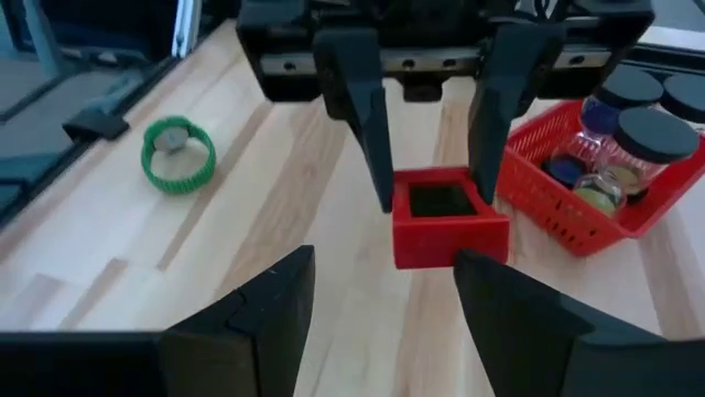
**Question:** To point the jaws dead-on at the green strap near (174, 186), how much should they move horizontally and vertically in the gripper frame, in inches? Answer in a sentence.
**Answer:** Move 6.3 inches left and 1.5 inches down.

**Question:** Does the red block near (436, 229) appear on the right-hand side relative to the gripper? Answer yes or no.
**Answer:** Yes.

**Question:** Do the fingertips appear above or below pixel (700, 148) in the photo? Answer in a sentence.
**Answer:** In the photo, the fingertips are below pixel (700, 148).

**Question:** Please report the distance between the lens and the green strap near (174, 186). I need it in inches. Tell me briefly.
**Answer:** 11.8 inches from the camera.

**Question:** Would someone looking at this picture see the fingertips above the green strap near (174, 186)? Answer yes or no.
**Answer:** No.

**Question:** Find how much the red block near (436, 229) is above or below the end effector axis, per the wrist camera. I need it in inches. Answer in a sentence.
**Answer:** Move 0.3 inches up.

